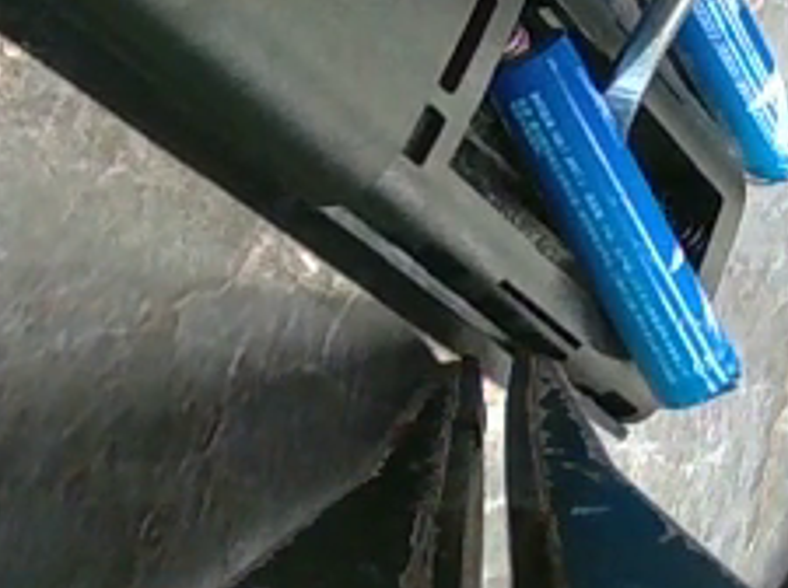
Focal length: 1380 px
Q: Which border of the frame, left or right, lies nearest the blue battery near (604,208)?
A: Right
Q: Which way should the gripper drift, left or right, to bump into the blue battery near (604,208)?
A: Right
